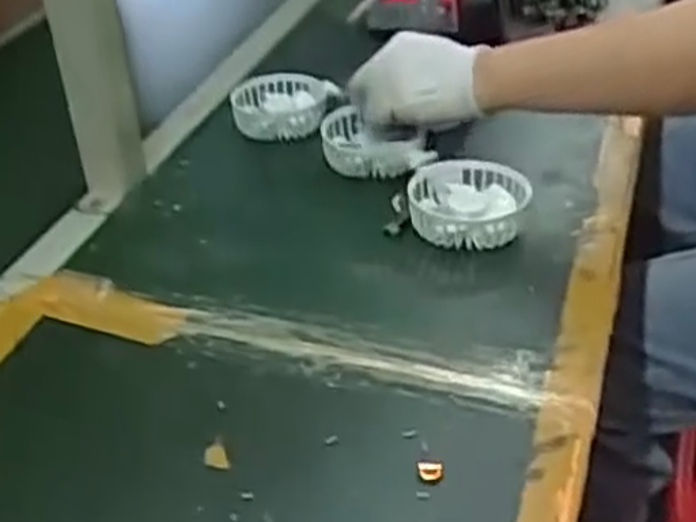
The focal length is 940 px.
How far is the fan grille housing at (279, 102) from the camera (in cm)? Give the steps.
Endpoints: (229, 95), (343, 95)
Real span ≈ 11.3 cm
Apparent span = 343 − 229 = 114 px
Depth = focal length × real span / apparent span = 940 × 11.3 / 114 = 93.2 cm
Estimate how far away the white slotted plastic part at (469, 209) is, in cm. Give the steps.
Endpoints: (406, 196), (533, 196)
Real span ≈ 10.0 cm
Apparent span = 533 − 406 = 127 px
Depth = focal length × real span / apparent span = 940 × 10.0 / 127 = 74.0 cm
